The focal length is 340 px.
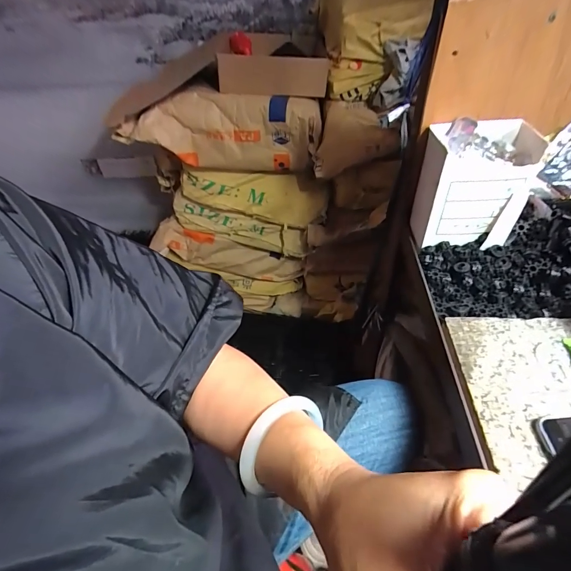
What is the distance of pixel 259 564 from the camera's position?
31.2 centimetres

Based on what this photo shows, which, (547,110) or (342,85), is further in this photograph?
(342,85)

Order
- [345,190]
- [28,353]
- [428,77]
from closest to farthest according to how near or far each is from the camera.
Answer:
[28,353], [428,77], [345,190]

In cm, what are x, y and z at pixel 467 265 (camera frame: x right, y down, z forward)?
(24.1, -2.6, 45.5)

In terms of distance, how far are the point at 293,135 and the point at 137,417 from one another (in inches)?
33.01

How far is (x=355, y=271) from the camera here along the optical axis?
1.265m

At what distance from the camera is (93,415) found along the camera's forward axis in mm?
175

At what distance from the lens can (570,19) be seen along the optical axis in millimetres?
379

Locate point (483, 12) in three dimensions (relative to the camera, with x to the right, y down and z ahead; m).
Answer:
(0.214, -0.295, 0.372)

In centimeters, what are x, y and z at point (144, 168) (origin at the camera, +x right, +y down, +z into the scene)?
(-65.5, -54.4, 160.4)

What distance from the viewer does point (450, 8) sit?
0.373m

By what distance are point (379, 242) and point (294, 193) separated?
1.007 feet

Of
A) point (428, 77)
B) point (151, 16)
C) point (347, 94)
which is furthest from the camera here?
point (151, 16)

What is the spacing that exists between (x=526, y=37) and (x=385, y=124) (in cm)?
17.2

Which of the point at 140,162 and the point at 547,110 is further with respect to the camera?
the point at 140,162

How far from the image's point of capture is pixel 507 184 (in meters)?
0.432

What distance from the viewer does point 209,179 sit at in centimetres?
105.2

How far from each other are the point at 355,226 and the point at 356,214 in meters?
0.036

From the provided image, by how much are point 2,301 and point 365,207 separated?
101.3 cm

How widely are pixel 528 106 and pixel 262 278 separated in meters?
0.994

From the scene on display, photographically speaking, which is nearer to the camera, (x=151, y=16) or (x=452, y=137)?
(x=452, y=137)

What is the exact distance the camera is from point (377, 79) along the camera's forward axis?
33.78 inches

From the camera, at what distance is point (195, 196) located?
1.083 metres
